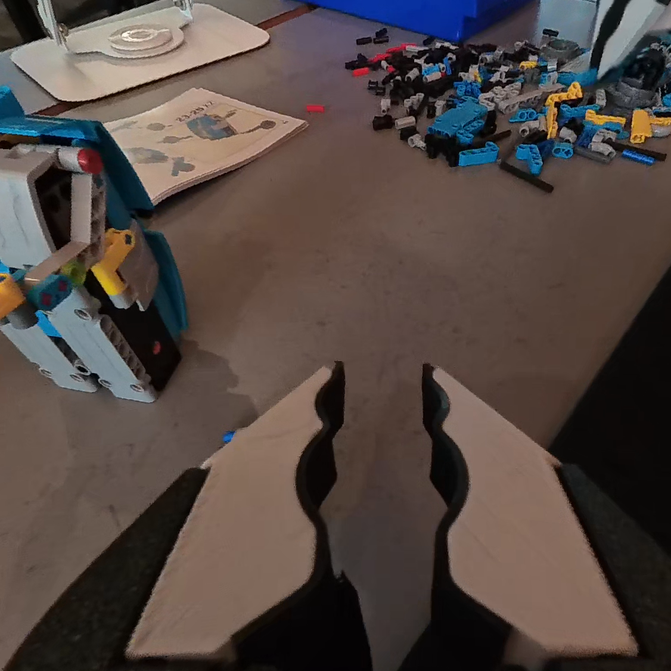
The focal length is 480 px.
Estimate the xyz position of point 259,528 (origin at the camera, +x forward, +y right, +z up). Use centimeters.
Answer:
(7.8, -1.2, -3.3)

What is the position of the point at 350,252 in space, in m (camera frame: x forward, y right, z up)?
(0.323, 0.012, 0.050)

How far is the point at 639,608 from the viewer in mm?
58

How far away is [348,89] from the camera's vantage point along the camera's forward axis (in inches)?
19.32

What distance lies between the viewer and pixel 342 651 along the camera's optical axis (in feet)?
0.53

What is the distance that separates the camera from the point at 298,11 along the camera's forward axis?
2.117 ft

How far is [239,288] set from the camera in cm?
30.8

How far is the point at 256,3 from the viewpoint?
2.203ft

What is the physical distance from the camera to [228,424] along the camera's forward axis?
238mm

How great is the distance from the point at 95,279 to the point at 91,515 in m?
0.10

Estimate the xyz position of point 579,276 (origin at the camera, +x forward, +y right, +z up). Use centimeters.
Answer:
(28.7, 15.1, 3.4)

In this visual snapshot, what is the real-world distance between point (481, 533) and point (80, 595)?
0.200ft

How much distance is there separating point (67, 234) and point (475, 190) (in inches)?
10.50

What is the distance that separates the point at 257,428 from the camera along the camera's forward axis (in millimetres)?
105

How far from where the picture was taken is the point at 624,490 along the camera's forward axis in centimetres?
17.0
